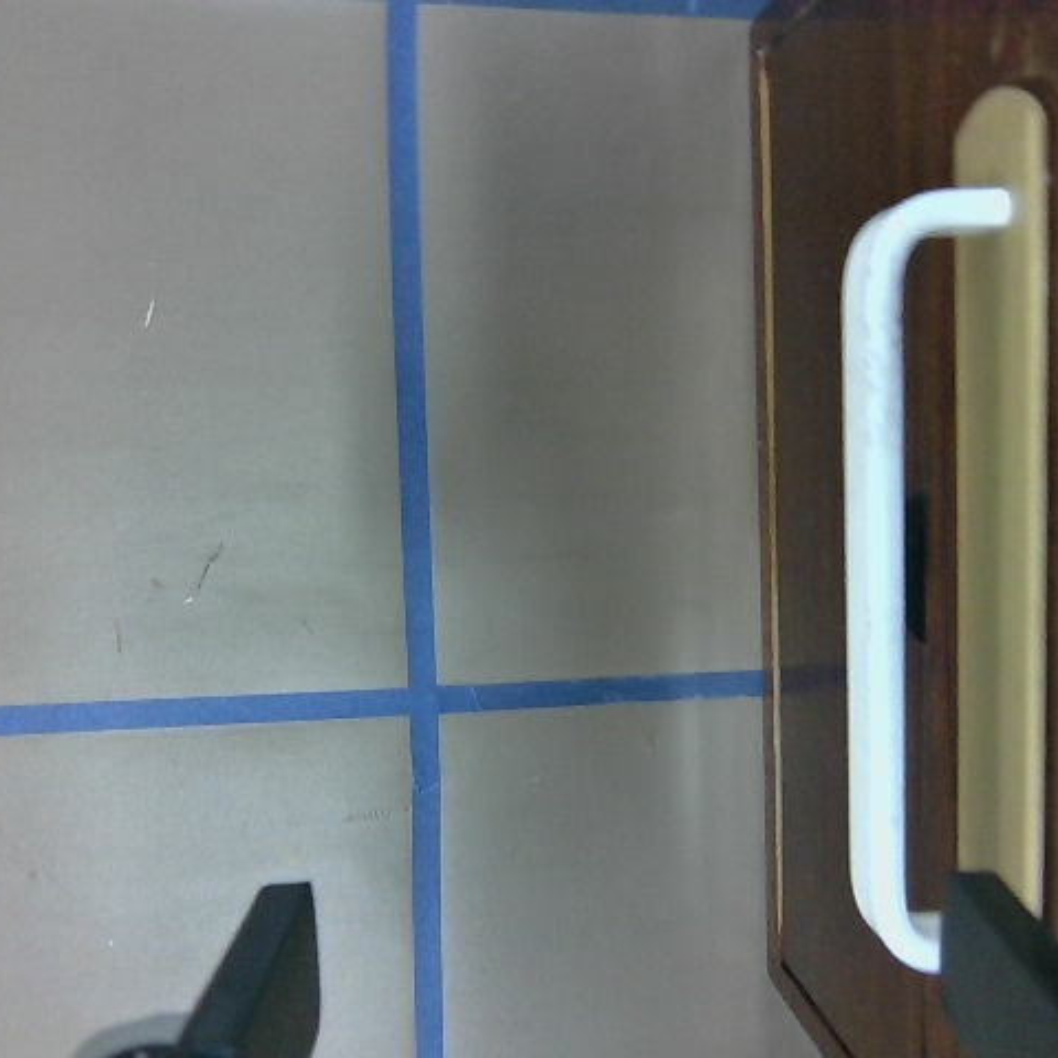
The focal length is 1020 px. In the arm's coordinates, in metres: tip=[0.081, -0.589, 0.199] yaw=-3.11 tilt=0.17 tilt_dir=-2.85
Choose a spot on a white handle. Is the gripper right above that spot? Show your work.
White handle: at (968, 210)
Where the gripper would land: (485, 658)
Error right in the image ~ 0.083 m
Error up in the image ~ 0.116 m
Image right, in the arm's axes = (cos(yaw), sin(yaw)) = (cos(-3.11), sin(-3.11)) = (-1.000, -0.032)
Image up, in the arm's axes = (-sin(yaw), cos(yaw)) = (0.032, -1.000)
Move = error right * image right + error up * image up = 0.083 * (-1.000, -0.032) + 0.116 * (0.032, -1.000) = (-0.079, -0.119) m
Target = tip + move = (0.081, -0.589) + (-0.079, -0.119) = (0.002, -0.708) m
Length of the move = sqrt((-0.079)**2 + (-0.119)**2) = 0.143 m
Lined up (within 0.02 m)? 0.143 >= 0.02, so no
